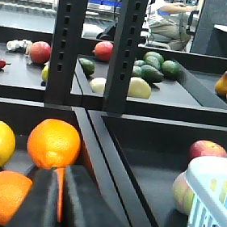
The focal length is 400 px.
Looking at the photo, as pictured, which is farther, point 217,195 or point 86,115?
point 86,115

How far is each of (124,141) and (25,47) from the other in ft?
2.48

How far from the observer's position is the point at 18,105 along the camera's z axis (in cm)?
79.7

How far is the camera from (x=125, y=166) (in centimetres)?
68.2

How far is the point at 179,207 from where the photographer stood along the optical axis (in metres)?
0.67

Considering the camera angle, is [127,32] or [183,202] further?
[127,32]

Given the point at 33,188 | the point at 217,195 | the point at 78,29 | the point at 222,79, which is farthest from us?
the point at 222,79

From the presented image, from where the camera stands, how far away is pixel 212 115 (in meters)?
1.00

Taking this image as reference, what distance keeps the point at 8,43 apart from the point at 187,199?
1013mm

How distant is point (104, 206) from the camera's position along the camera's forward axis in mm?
99

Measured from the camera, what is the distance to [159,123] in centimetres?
86.6

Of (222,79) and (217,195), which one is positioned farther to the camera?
(222,79)

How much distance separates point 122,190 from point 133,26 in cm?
36.4

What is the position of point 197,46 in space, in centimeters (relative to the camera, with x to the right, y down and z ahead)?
(66.6, -54.0, 331.1)

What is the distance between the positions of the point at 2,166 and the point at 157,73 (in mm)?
794

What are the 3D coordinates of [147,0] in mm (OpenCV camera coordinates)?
(66, -221, 788)

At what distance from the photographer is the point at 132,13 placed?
792mm

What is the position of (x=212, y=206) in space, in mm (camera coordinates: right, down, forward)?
(99, 94, 432)

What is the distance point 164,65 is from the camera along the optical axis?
1517mm

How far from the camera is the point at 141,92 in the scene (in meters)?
1.12

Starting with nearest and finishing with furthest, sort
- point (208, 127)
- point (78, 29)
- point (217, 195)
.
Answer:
point (217, 195) → point (78, 29) → point (208, 127)

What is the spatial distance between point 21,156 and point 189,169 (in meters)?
0.36

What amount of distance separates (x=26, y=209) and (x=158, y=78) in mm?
1295
